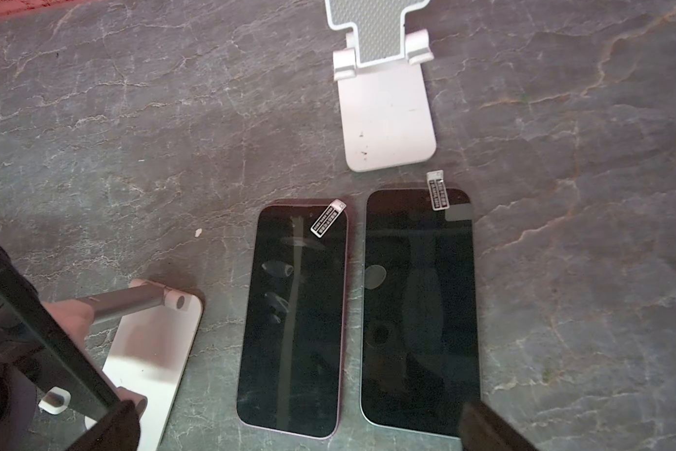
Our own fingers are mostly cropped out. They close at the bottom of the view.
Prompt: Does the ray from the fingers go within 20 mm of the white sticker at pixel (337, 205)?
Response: no

